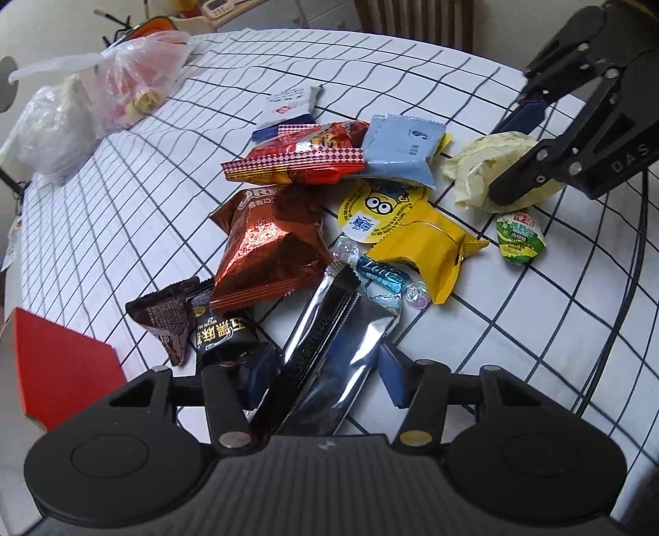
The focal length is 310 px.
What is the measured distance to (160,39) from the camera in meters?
0.36

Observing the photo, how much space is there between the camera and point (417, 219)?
177 millimetres

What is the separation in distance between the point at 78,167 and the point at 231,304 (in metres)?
0.57

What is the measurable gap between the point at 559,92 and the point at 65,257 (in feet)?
1.83

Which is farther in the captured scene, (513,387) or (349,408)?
(349,408)

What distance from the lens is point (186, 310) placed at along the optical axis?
0.664 feet

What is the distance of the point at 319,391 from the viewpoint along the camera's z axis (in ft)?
0.43

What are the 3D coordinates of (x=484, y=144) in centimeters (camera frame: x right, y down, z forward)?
(9.4, -7.7, 15.4)

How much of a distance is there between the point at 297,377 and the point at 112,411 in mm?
84

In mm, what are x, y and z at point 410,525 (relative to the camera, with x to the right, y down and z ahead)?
(14, 40, 36)

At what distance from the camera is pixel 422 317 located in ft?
0.56

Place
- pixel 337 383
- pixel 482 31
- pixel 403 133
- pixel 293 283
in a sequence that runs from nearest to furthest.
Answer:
pixel 337 383 < pixel 293 283 < pixel 403 133 < pixel 482 31

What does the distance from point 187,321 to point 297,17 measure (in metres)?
0.93

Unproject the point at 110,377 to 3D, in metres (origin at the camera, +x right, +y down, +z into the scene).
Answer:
(-0.172, 0.082, 0.191)

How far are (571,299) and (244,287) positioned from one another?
19.9 cm

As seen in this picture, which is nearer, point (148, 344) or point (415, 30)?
point (148, 344)

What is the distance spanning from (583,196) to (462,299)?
5.36 inches

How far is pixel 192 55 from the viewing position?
0.51m

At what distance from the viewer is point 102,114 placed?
395 millimetres

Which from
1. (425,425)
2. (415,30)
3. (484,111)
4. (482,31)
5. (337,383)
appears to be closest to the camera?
(425,425)

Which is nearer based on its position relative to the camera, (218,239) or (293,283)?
(293,283)

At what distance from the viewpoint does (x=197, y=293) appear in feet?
0.65

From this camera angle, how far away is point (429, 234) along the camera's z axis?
6.42 inches
